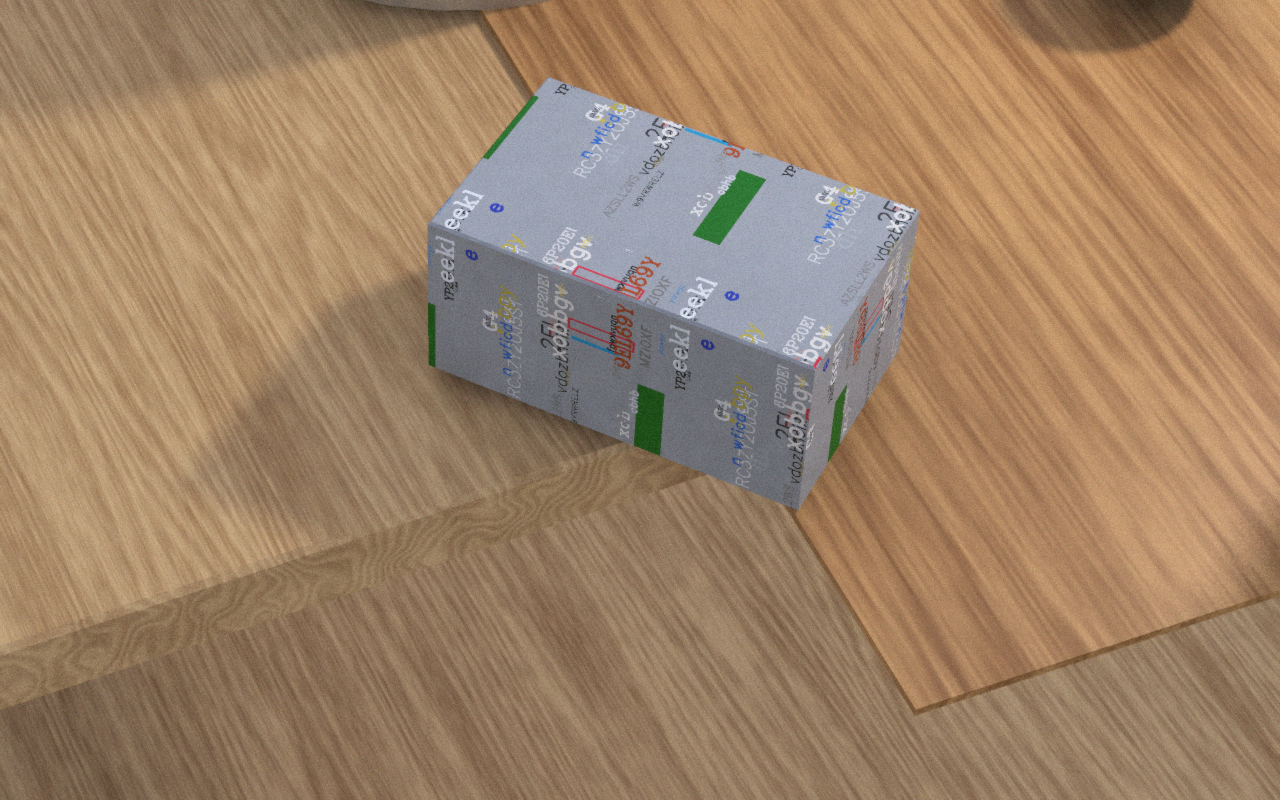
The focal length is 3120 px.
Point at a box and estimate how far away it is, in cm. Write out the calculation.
Position in the image: (669, 289)
Edges: (448, 199), (885, 370)
Size in the image = sqrt((885 - 448)**2 + (370 - 199)**2) = 469 px
Physical size ~ 14.3 cm
Depth = focal length * physical size / size in the image = 3120 * 14.3 / 469 = 95.1 cm
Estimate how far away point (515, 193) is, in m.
0.919
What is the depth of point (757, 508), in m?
2.082
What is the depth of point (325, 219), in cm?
99.9
